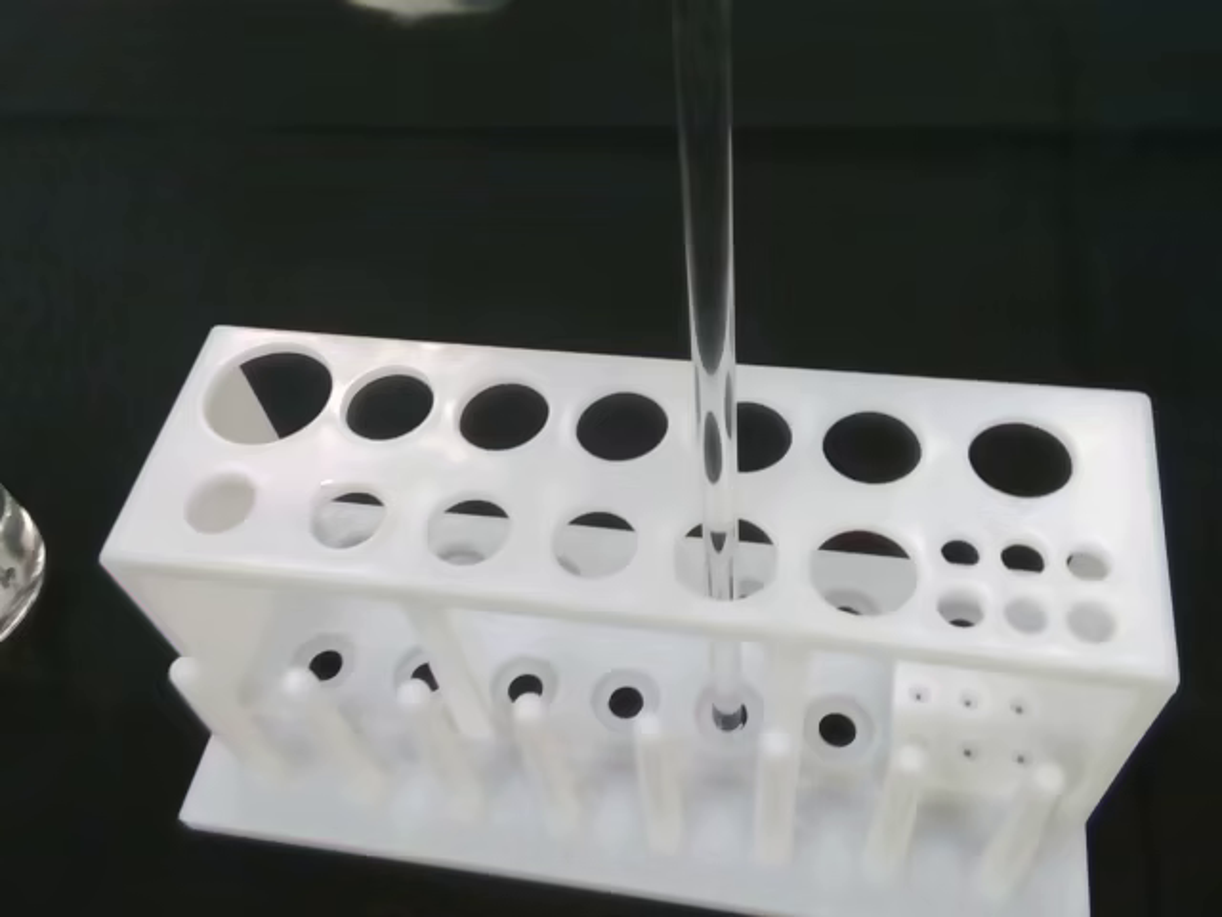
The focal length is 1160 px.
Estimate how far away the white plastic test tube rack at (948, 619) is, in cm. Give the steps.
Physical span ≈ 22.6 cm
Edge pixels: (129, 594), (1177, 670)
Span in pixels = √((1177 - 129)² + (670 - 594)²) = 1051 px
Distance from the camera = focal length × physical span / span in pixels = 1160 × 22.6 / 1051 = 24.9 cm
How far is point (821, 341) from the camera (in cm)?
39.6
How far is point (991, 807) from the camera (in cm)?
28.8
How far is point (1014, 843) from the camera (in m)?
0.256
